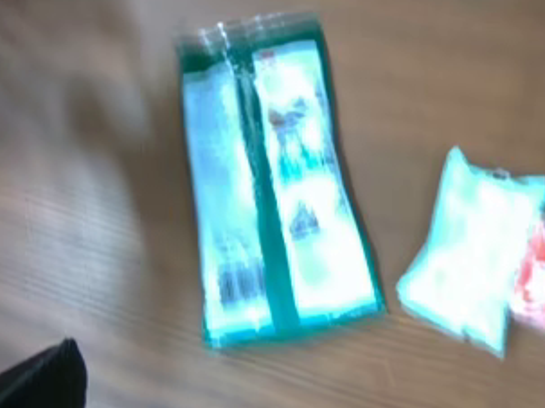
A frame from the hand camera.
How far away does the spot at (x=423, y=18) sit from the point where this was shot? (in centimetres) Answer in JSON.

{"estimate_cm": 52.7}

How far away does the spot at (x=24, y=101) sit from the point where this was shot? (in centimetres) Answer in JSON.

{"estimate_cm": 60.6}

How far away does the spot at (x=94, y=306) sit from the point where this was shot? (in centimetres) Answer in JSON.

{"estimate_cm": 51.3}

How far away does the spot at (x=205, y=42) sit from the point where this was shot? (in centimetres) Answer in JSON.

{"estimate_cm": 57.7}

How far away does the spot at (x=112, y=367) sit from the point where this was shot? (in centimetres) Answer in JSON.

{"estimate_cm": 49.1}

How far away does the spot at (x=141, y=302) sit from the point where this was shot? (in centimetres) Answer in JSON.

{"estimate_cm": 50.3}

